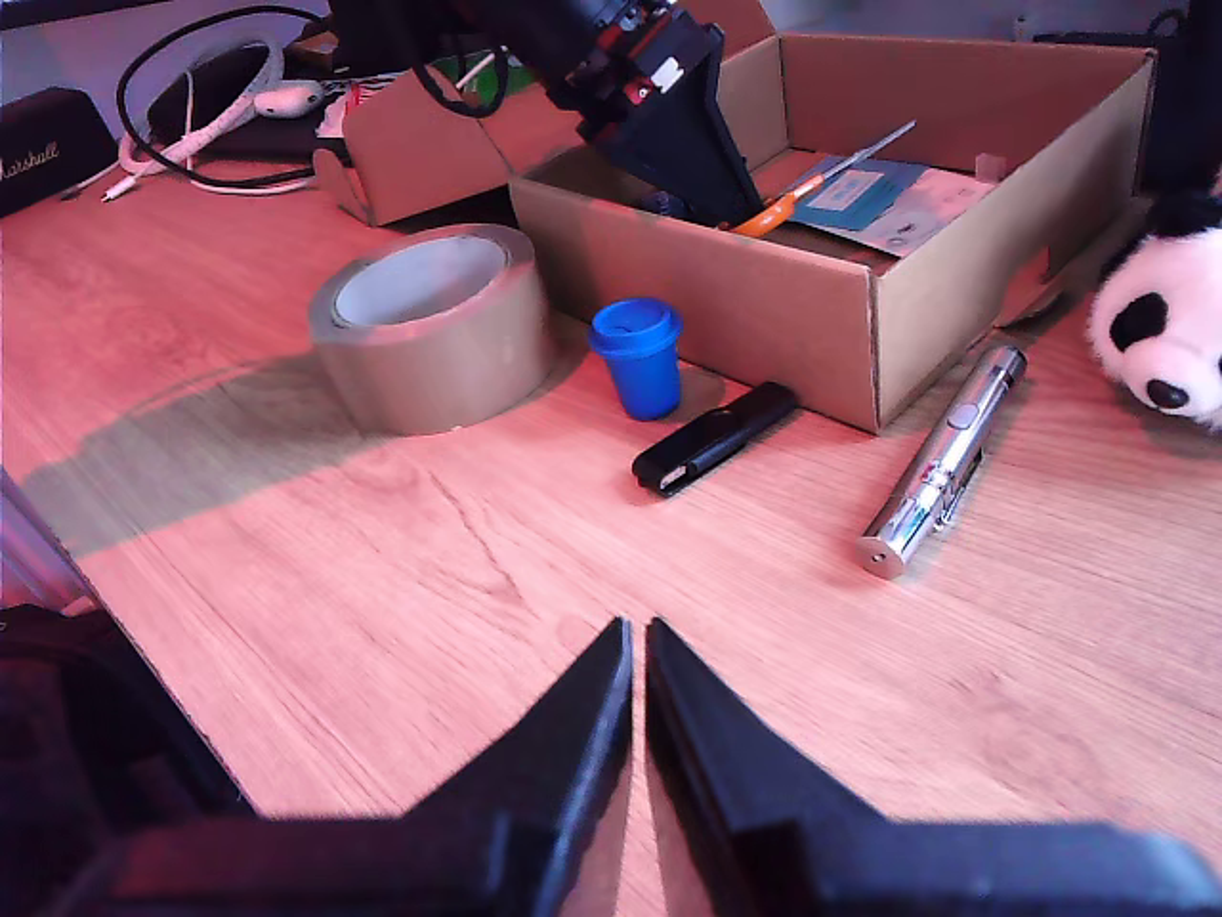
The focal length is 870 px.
(1) In a left-to-right mirrored copy of this picture, which half holds the part of the cardboard box at [808, 310]: left or right?
Solution: Left
(2) To push the cardboard box at [808, 310] off the farther of the photo's left and right edges, which side of it do I poke, left or right?
Solution: Right
